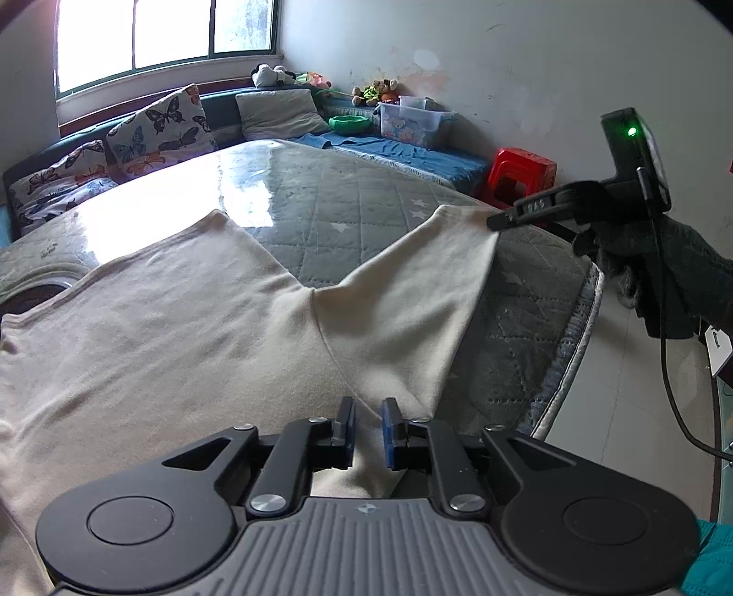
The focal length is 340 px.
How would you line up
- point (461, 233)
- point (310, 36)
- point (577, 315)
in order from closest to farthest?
point (577, 315) < point (461, 233) < point (310, 36)

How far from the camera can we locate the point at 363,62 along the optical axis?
6.444ft

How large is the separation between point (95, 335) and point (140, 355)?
0.193 ft

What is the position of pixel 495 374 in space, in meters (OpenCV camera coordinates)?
(0.084, 0.033, 0.211)

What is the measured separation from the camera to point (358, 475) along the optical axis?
0.476 feet

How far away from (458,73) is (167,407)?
2255 mm

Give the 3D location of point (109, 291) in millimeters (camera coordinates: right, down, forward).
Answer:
(-236, -29, 242)

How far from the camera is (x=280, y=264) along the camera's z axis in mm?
289

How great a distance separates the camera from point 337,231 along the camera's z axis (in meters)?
0.340

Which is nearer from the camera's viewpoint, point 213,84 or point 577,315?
point 577,315

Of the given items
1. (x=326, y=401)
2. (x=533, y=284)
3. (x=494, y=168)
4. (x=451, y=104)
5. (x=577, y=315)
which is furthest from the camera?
(x=451, y=104)

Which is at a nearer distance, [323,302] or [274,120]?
[323,302]

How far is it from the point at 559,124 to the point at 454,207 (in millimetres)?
1708

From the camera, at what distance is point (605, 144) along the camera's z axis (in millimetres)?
1286

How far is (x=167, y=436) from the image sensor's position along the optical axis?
0.509ft

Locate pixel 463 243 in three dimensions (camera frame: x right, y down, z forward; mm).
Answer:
(97, -81, 330)

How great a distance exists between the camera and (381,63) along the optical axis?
189.0 centimetres

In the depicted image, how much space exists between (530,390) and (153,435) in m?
0.232

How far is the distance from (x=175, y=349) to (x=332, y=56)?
9.427 ft

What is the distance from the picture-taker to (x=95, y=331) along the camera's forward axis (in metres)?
0.205

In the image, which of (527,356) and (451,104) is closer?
(527,356)

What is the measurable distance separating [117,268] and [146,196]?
0.224 metres

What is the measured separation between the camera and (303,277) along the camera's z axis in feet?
0.906
